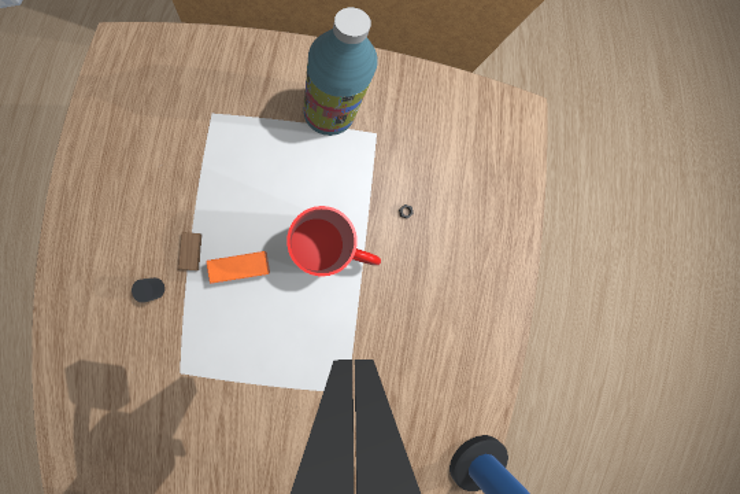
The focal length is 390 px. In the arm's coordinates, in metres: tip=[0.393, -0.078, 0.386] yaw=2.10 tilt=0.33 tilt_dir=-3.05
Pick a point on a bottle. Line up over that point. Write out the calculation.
Bottle: at (339, 73)
Spot straight below the gripper: (310, 291)
Offset right in the picture ≈ 0.020 m
Offset up in the picture ≈ 0.206 m
Picture right, in the arm's axes = (cos(yaw), sin(yaw)) = (cos(2.10), sin(2.10)) = (-0.505, 0.863)
Picture up, in the arm's axes = (-sin(yaw), cos(yaw)) = (-0.863, -0.505)
Move = offset right × picture right + offset up × picture up = 0.020 × (-0.505, 0.863) + 0.206 × (-0.863, -0.505) = (-0.188, -0.087) m
Goal = tip + move = (0.393, -0.078) + (-0.188, -0.087) = (0.205, -0.165) m
Distance to move = √((-0.188)² + (-0.087)²) = 0.207 m
Lined up already (within 0.02 m)? 0.207 ≥ 0.02, so no
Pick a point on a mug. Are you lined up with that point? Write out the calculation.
Mug: at (325, 242)
Spot straight below the gripper: (310, 291)
Offset right in the picture ≈ 0.019 m
Offset up in the picture ≈ 0.060 m
Picture right, in the arm's axes = (cos(yaw), sin(yaw)) = (cos(2.10), sin(2.10)) = (-0.505, 0.863)
Picture up, in the arm's axes = (-sin(yaw), cos(yaw)) = (-0.863, -0.505)
Move = offset right × picture right + offset up × picture up = 0.019 × (-0.505, 0.863) + 0.060 × (-0.863, -0.505) = (-0.061, -0.014) m
Goal = tip + move = (0.393, -0.078) + (-0.061, -0.014) = (0.332, -0.092) m
Distance to move = √((-0.061)² + (-0.014)²) = 0.063 m
Lined up (within 0.02 m)? 0.063 ≥ 0.02, so no
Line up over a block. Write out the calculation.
Block: at (237, 266)
Spot straight below the gripper: (310, 291)
Offset right in the picture ≈ -0.085 m
Offset up in the picture ≈ 0.031 m
Picture right, in the arm's axes = (cos(yaw), sin(yaw)) = (cos(2.10), sin(2.10)) = (-0.505, 0.863)
Picture up, in the arm's axes = (-sin(yaw), cos(yaw)) = (-0.863, -0.505)
Move = offset right × picture right + offset up × picture up = -0.085 × (-0.505, 0.863) + 0.031 × (-0.863, -0.505) = (0.016, -0.089) m
Goal = tip + move = (0.393, -0.078) + (0.016, -0.089) = (0.409, -0.167) m
Distance to move = √(0.016² + (-0.089)²) = 0.090 m
Lined up already (within 0.02 m)? 0.090 ≥ 0.02, so no
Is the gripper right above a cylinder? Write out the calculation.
Cylinder: at (147, 290)
Spot straight below the gripper: (310, 291)
Offset right in the picture ≈ -0.194 m
Offset up in the picture ≈ 0.005 m
Picture right, in the arm's axes = (cos(yaw), sin(yaw)) = (cos(2.10), sin(2.10)) = (-0.505, 0.863)
Picture up, in the arm's axes = (-sin(yaw), cos(yaw)) = (-0.863, -0.505)
Move = offset right × picture right + offset up × picture up = -0.194 × (-0.505, 0.863) + 0.005 × (-0.863, -0.505) = (0.094, -0.170) m
Goal = tip + move = (0.393, -0.078) + (0.094, -0.170) = (0.487, -0.248) m
Distance to move = √(0.094² + (-0.170)²) = 0.194 m
Lined up (within 0.02 m)? 0.194 ≥ 0.02, so no
